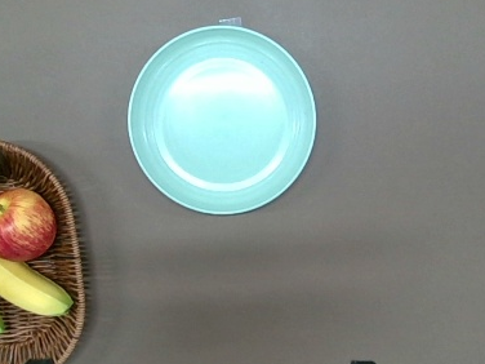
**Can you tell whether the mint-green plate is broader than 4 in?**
yes

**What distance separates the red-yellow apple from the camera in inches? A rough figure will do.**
Depth: 20 in.

